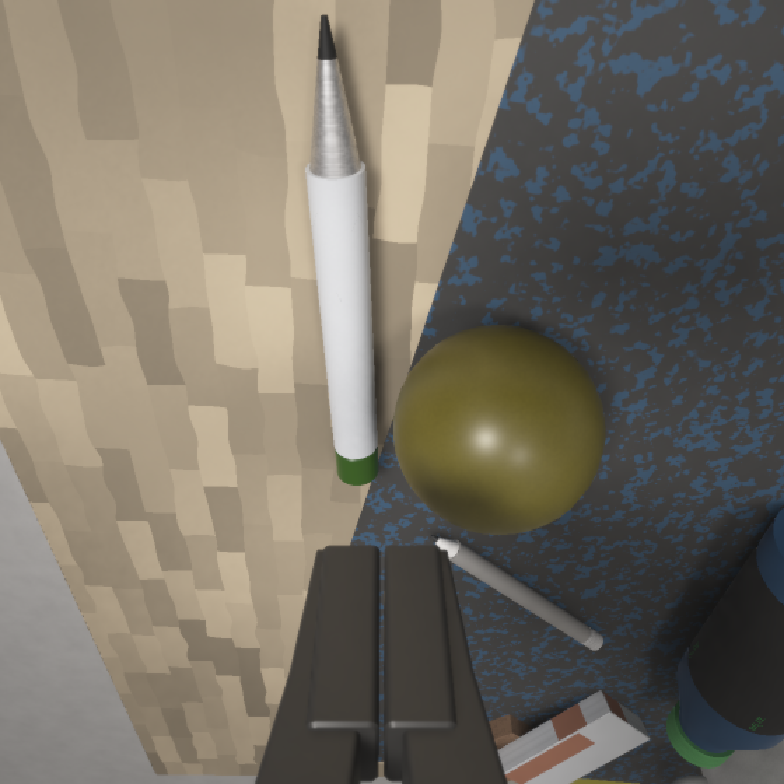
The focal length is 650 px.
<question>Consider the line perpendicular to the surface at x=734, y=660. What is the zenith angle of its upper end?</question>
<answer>~67 degrees</answer>
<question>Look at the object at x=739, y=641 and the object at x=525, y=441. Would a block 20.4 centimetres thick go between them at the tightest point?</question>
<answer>no</answer>
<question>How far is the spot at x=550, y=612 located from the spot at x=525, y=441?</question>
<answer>~15.8 centimetres</answer>
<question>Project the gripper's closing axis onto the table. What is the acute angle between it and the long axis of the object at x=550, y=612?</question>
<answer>~45 degrees</answer>
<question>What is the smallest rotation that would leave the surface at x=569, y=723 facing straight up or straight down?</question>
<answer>~90 degrees</answer>
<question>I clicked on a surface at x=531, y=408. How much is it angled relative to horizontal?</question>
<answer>~52 degrees</answer>
